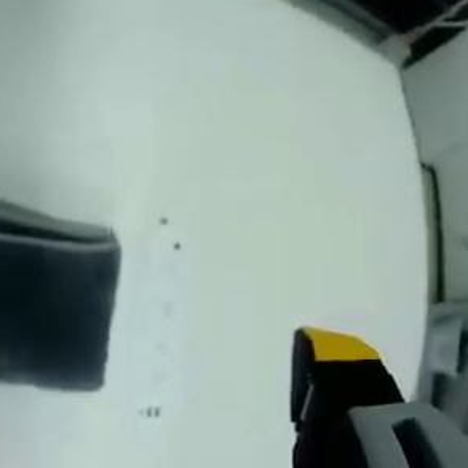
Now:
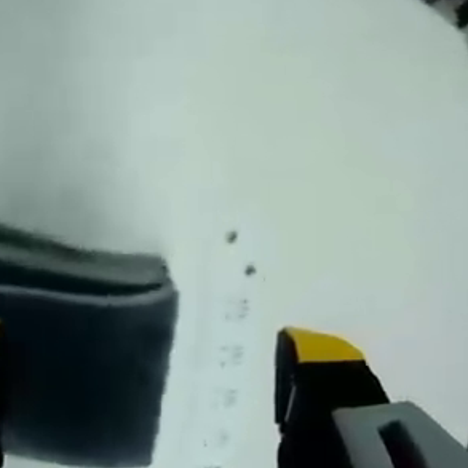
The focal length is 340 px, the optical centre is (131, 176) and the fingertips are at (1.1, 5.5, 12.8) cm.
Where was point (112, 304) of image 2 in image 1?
[73, 247]
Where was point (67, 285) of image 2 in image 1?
[45, 234]
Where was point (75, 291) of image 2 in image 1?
[49, 236]
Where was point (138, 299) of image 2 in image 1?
[90, 246]
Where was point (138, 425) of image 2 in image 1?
[91, 349]
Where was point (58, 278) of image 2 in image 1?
[38, 230]
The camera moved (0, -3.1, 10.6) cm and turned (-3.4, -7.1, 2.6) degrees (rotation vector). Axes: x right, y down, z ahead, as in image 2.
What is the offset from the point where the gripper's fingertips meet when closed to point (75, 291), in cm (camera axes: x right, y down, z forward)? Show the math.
Match in image 1: (49, 236)
Lens distortion: small
With the camera's turn undone = (49, 236) rotated by (3.4, 7.1, -2.6) degrees = (95, 217)
Shift in y = 217 - 291 = -74 px
Pixels from centre = 217 - 176 = 41 px
Depth = (focal length · move down - pixels from centre · move ahead) / shift = (340 · (-3.1) - 41 · 10.6) / (-74) = (-1054 - 434.6) / (-74) = -1488.6 / (-74) = 20.1 cm
Right of the camera ≈ -3.4 cm
Down from the camera ≈ 7.1 cm
From the fingertips = (right, down, depth) - fingertips = (-3.4, 7.1, 20.1) - (1.1, 5.5, 12.8) = (-4.5, 1.6, 7.3) cm
Between the fingers? no
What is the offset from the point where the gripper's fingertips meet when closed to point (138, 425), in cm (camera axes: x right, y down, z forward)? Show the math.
Match in image 1: (91, 349)
Lens distortion: too large to triangulate
Estimated depth ≈ 17.8 cm
Right of the camera ≈ 0.5 cm
Down from the camera ≈ 16.2 cm
From the fingertips = (right, down, depth) - fingertips = (0.5, 16.2, 17.8) - (1.1, 5.5, 12.8) = (-0.6, 10.7, 5.0) cm
Between the fingers? no
